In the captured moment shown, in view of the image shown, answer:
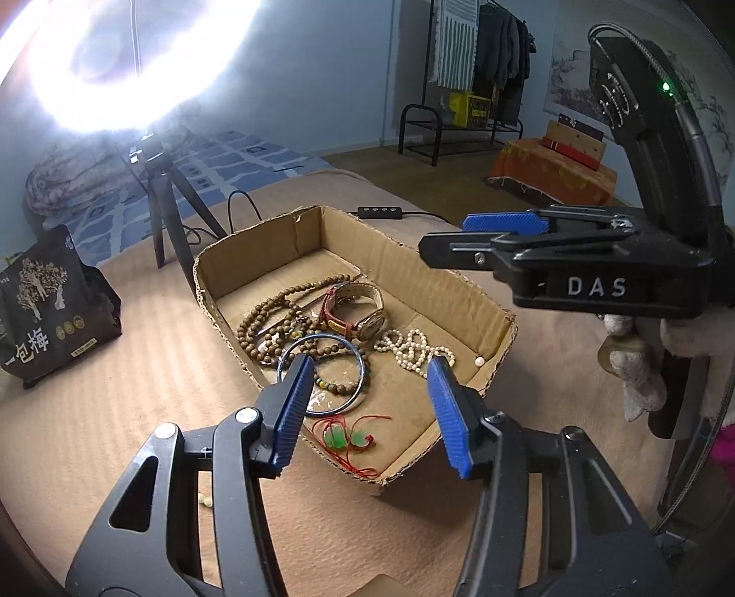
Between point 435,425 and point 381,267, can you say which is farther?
point 381,267

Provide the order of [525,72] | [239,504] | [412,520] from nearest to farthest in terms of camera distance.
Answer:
[239,504], [412,520], [525,72]

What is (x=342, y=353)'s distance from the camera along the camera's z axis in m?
0.243

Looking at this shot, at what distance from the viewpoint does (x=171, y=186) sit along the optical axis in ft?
0.789

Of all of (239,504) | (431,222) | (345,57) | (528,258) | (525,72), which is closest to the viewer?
(239,504)

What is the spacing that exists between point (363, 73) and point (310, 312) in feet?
6.333

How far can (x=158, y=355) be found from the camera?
22.5 centimetres

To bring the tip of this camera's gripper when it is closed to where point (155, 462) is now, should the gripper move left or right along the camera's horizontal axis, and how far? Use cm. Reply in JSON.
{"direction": "left", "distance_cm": 5.7}

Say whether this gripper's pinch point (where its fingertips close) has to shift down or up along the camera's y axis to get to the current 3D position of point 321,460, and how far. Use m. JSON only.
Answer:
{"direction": "down", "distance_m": 0.088}

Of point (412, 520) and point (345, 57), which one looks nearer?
point (412, 520)

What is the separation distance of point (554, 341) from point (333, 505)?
0.889 feet

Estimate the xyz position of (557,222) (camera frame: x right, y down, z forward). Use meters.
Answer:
(0.113, -0.040, 0.139)

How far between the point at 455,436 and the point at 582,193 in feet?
5.136

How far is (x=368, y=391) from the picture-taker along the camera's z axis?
0.213 m

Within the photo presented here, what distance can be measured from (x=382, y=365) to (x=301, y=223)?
0.191 meters

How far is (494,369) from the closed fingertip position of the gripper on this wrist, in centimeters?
8.8

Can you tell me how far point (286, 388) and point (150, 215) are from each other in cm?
33.5

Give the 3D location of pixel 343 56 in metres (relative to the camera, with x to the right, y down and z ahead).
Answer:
(-0.158, -1.482, 1.338)

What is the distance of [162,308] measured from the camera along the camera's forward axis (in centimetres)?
27.3

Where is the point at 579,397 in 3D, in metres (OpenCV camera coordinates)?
(0.210, 0.107, 0.209)

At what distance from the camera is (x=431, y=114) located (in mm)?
1829

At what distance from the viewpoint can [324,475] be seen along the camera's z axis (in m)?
0.166

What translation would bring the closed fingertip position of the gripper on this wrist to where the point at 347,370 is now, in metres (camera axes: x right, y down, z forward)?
(-0.018, 0.032, 0.098)

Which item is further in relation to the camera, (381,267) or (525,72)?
(525,72)

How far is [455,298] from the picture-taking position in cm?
24.5

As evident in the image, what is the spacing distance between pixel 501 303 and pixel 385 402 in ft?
0.607

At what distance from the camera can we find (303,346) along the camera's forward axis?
0.238 metres
